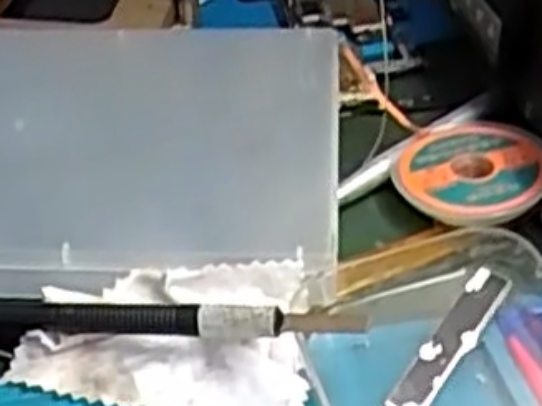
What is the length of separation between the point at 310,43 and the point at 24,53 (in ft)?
0.293

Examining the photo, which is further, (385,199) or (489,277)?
(385,199)

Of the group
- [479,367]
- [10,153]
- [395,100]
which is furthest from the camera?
[395,100]

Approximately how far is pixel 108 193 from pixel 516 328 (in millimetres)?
114

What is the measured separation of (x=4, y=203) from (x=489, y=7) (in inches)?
6.11

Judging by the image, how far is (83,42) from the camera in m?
0.351

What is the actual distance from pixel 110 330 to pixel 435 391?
0.081 metres

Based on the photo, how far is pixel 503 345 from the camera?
0.888 feet

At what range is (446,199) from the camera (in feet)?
1.022

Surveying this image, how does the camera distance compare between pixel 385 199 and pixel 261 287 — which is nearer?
pixel 261 287

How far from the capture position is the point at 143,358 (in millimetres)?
273

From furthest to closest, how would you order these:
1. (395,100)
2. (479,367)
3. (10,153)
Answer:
(395,100)
(10,153)
(479,367)

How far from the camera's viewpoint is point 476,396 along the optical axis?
0.850 ft

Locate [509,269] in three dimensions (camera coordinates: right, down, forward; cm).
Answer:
(5.9, 1.7, 28.2)

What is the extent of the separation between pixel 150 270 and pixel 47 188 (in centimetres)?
4.6

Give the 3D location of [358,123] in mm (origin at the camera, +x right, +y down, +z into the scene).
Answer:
(29, -26, 367)

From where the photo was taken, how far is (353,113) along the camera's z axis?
365mm

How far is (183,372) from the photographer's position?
0.270 meters

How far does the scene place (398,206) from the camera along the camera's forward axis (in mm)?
330

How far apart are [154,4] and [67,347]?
0.148 meters

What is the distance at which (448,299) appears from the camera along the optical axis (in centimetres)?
28.0

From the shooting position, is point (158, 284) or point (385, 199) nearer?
point (158, 284)

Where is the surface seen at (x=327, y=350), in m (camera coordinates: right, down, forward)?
(0.014, 0.037, 0.276)
